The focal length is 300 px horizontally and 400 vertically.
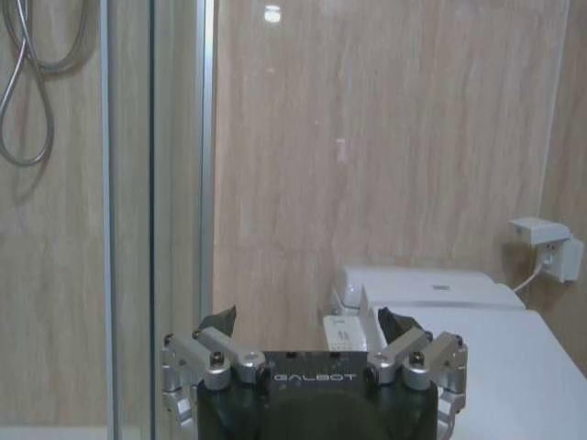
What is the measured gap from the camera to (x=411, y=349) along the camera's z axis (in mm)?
132

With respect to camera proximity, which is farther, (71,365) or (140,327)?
(71,365)

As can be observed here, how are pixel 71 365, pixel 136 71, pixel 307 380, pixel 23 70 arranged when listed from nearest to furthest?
pixel 307 380
pixel 136 71
pixel 23 70
pixel 71 365

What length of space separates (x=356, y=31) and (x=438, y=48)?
0.848 feet

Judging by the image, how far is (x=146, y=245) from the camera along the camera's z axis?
0.500 meters

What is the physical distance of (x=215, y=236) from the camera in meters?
0.885

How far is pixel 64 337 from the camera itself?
0.873 meters

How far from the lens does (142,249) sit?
19.44 inches

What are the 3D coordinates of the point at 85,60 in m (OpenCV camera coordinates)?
(-0.575, -0.337, 0.815)

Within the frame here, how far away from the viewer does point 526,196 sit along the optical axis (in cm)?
94.5

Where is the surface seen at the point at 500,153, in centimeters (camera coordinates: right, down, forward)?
(64.4, -16.7, 93.4)

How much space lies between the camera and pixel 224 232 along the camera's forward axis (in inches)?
34.92

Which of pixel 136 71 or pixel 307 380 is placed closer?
pixel 307 380

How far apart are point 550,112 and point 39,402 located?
1683 millimetres

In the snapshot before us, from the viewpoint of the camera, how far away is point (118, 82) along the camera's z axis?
437 millimetres

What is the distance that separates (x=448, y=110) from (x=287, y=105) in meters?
0.497

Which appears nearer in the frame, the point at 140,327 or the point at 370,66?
the point at 140,327

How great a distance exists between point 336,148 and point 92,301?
0.798m

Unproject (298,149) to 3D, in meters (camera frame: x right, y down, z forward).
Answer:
(0.007, -0.168, 0.901)

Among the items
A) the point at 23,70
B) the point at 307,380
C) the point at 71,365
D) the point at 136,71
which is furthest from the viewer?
the point at 71,365

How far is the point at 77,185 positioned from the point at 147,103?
0.528 metres

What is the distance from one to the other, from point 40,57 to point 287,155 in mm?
687

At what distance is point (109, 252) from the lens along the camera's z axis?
0.440m
